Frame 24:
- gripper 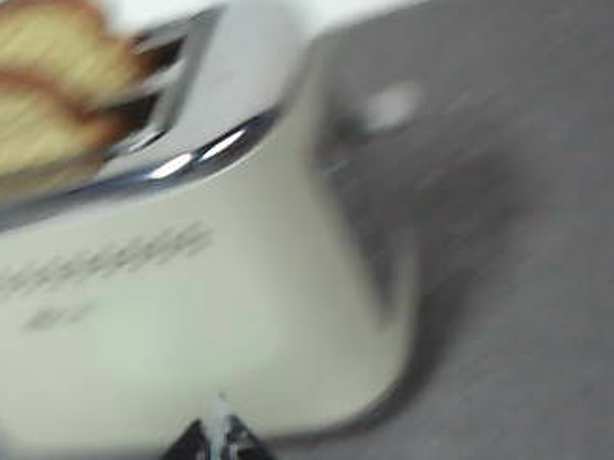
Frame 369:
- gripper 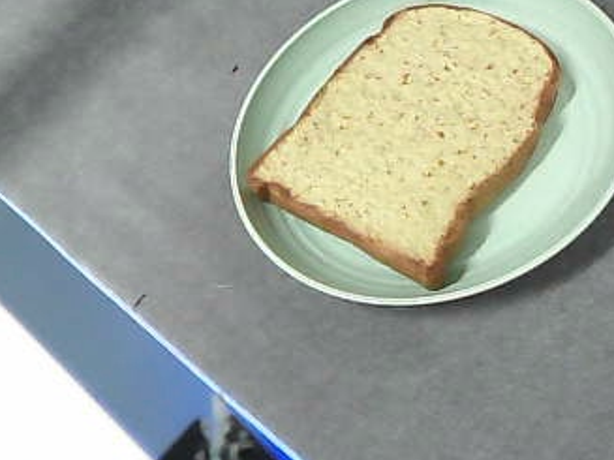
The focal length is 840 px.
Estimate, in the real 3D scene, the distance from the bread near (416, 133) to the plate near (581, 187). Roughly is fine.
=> Roughly 3 inches.
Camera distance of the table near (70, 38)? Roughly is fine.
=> Roughly 23 inches.
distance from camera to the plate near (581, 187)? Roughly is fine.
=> Roughly 16 inches.
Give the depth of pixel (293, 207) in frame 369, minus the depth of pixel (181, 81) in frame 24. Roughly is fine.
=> 3 inches.
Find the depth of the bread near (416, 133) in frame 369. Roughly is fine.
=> Roughly 17 inches.
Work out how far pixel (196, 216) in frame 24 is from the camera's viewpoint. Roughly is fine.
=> Roughly 13 inches.
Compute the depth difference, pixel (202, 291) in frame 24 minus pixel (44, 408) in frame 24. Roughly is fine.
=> Roughly -3 inches.
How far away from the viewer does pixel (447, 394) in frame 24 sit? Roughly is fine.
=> Roughly 17 inches.
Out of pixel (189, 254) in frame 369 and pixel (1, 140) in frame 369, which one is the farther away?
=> Pixel (1, 140) in frame 369.
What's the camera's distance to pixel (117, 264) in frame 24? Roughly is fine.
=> Roughly 13 inches.
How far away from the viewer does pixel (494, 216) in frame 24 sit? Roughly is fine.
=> Roughly 20 inches.
